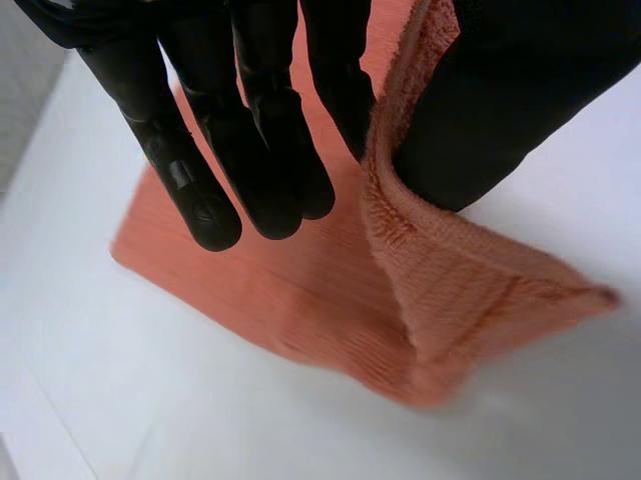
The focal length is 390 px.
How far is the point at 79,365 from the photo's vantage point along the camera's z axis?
1.149 feet

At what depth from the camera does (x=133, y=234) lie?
0.35 m

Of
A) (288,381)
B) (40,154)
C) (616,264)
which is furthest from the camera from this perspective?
(40,154)

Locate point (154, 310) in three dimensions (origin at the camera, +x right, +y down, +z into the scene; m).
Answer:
(-0.133, 0.054, 0.312)

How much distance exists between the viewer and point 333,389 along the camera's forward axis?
215mm

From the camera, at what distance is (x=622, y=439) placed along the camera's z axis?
159 millimetres

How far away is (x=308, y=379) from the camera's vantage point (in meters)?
0.22

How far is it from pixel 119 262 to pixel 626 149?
37.3 cm

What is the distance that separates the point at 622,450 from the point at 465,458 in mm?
62

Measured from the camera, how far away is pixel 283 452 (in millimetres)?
221

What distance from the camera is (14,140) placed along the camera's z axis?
0.60 m

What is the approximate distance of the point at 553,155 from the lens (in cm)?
19.4

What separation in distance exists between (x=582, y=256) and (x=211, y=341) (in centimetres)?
22.2

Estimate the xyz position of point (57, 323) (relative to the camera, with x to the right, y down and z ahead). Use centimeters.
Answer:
(-26.8, 8.1, 39.5)

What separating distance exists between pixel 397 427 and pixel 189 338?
0.16m

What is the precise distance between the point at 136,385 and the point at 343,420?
0.581 ft

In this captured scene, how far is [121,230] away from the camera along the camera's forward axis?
14.28 inches

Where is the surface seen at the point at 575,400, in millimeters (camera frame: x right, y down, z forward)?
(109, 68, 167)

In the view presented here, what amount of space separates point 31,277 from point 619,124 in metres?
0.57

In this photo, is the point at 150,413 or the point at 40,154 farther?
the point at 40,154

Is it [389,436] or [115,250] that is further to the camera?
[115,250]

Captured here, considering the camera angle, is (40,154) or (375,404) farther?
(40,154)

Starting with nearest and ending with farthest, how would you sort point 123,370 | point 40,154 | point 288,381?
1. point 288,381
2. point 123,370
3. point 40,154
